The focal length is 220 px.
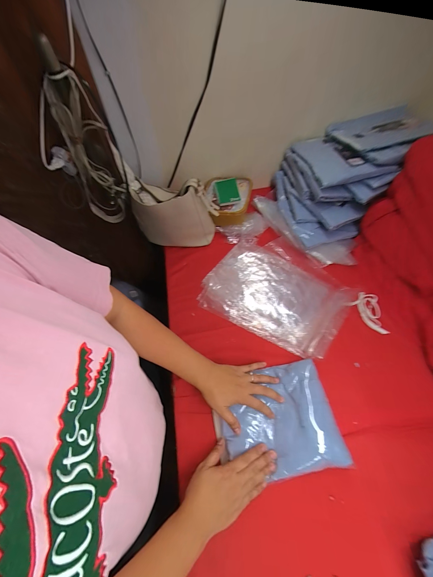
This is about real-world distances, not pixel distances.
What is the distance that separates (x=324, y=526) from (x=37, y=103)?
3.380 feet

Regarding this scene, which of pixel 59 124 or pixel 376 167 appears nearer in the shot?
pixel 59 124

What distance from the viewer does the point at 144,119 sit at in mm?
804

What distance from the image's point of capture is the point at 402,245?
1.910 feet

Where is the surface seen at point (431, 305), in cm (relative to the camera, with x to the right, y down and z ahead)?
(51.5, 4.1, 52.9)

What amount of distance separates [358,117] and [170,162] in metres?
0.74

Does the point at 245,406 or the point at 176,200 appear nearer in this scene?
the point at 245,406

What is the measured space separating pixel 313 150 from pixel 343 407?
30.59 inches

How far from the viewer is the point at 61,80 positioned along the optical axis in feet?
1.46

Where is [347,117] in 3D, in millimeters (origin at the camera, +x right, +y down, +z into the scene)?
(468, -611, 789)

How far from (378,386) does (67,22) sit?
97.4 centimetres

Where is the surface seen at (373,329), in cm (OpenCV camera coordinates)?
(42.2, 11.0, 59.3)

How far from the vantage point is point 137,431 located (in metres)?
0.29

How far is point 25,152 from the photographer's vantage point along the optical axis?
57.4 cm

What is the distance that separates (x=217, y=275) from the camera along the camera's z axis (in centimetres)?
70.0

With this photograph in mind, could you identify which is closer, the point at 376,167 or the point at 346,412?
the point at 346,412

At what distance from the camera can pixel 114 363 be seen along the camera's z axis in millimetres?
254

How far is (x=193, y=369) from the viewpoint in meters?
0.44

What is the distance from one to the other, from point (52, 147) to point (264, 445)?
831 millimetres

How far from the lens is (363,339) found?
572 millimetres

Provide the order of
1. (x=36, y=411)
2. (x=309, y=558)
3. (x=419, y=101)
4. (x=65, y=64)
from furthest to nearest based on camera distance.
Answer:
(x=419, y=101), (x=65, y=64), (x=309, y=558), (x=36, y=411)

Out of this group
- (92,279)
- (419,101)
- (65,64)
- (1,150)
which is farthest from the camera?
(419,101)

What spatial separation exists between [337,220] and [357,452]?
2.023 feet
